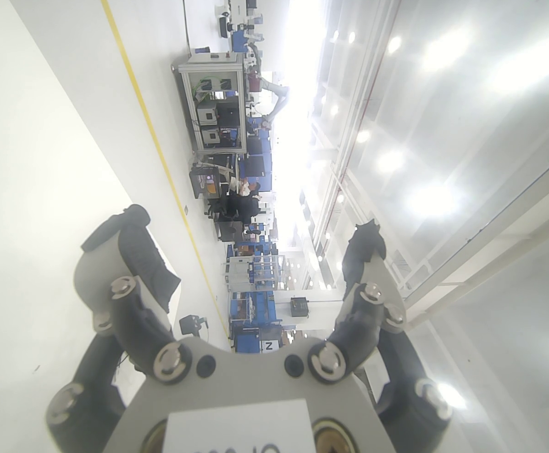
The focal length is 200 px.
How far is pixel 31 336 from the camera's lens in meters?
0.282

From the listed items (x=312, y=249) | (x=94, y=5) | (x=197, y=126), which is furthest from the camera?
(x=312, y=249)

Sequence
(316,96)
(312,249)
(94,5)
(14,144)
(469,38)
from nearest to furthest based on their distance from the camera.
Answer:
(14,144) < (94,5) < (469,38) < (316,96) < (312,249)

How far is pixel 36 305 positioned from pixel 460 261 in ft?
17.865

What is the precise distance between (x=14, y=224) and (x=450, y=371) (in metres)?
6.915

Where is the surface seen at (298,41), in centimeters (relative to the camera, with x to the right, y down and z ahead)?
(53.7, -435.1, 475.9)

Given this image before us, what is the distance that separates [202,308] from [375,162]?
17.546ft

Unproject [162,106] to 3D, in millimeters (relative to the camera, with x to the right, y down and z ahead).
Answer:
(-1295, -1383, 2200)

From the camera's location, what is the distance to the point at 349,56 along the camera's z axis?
208.32 inches

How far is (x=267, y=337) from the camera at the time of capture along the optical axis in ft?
19.471

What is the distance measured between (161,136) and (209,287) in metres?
2.872

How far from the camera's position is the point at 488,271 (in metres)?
4.195

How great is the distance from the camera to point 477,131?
3.515 meters

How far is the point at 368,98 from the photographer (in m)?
5.275

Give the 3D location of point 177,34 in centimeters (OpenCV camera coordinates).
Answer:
(-135.1, -266.2, 263.0)

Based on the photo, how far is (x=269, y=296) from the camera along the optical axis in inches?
254.78

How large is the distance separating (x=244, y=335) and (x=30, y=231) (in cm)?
635.1

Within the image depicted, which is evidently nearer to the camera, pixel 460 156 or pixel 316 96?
pixel 460 156

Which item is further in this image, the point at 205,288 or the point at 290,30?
the point at 290,30

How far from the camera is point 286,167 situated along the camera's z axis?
5.767 m

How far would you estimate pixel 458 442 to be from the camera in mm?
4551

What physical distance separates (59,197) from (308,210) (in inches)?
286.17

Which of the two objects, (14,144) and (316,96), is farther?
(316,96)
